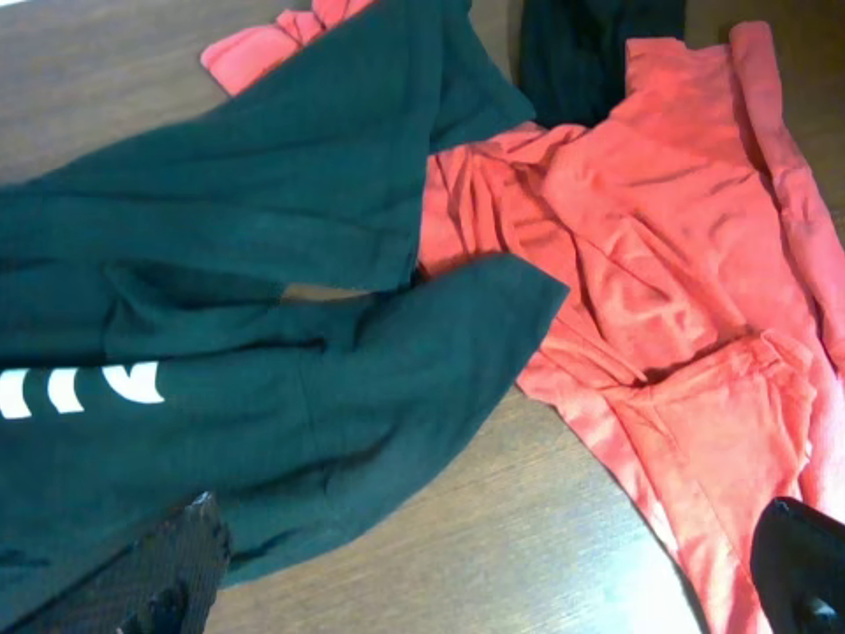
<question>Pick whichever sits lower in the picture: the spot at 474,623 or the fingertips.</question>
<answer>The spot at 474,623</answer>
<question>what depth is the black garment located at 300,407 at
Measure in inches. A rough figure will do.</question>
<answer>15 in</answer>
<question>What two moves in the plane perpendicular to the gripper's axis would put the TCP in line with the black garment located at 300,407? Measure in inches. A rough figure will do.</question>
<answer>Left 5 in / down 6 in</answer>
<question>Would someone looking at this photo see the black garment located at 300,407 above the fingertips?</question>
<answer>Yes</answer>
